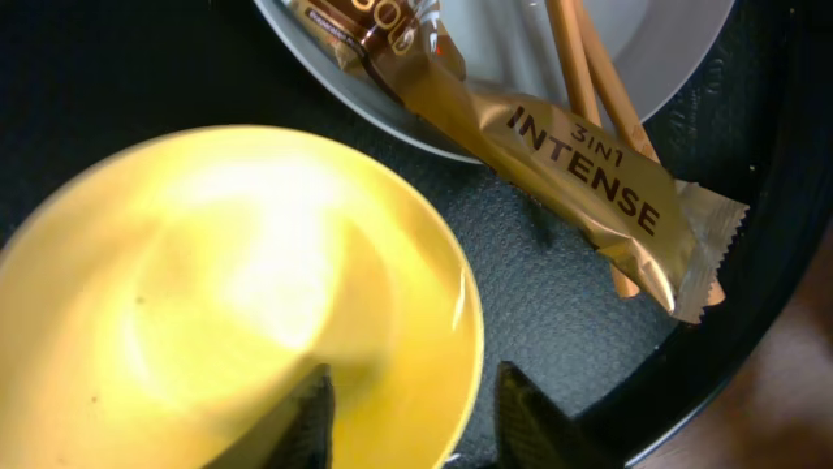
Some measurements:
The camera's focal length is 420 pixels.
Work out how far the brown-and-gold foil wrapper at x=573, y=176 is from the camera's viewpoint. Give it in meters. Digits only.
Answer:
0.117
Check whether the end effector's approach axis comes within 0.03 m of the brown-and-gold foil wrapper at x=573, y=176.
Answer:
no
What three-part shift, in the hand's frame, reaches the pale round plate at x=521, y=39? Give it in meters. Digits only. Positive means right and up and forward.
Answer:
(0.039, 0.069, 0.102)
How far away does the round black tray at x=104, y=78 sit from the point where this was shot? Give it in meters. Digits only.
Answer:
0.130
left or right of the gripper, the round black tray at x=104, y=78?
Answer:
left
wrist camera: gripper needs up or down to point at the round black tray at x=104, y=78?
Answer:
up
